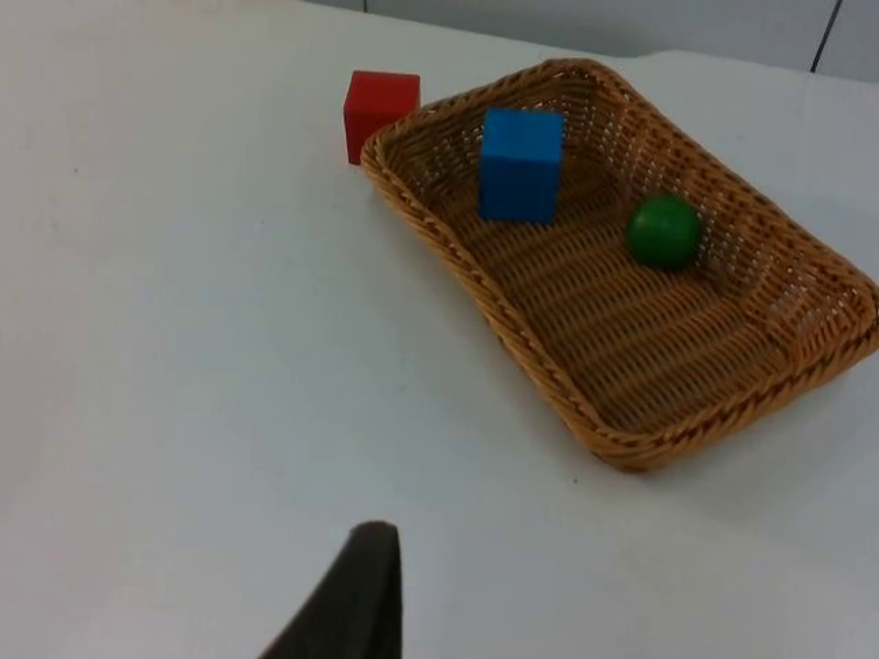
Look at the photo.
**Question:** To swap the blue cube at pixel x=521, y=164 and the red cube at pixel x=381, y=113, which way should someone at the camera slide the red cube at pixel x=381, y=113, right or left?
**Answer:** Right

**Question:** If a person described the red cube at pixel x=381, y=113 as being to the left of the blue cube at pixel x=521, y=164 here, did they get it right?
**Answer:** Yes

